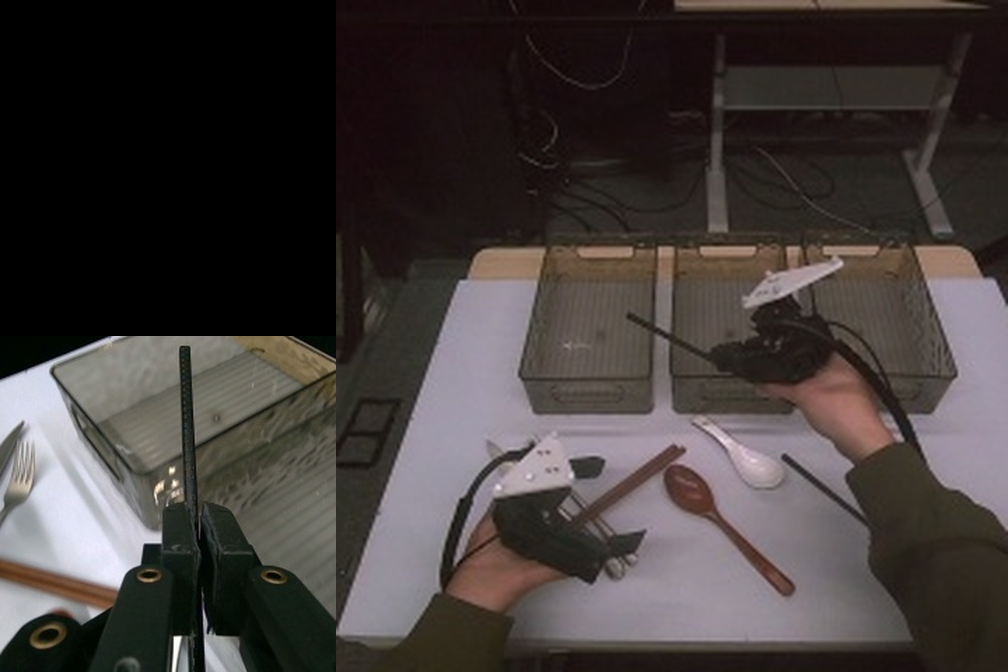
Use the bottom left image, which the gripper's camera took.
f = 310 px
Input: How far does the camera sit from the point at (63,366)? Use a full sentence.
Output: The point at (63,366) has a depth from the camera of 10.5 inches.
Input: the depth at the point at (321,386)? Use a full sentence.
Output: Seen from the camera, the point at (321,386) lies at a depth of 9.3 inches.
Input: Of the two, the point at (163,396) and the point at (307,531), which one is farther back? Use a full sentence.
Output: Of the two, the point at (163,396) and the point at (307,531), the farther is the point at (163,396).
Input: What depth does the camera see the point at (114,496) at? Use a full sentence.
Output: The camera sees the point at (114,496) at a depth of 10.9 inches.
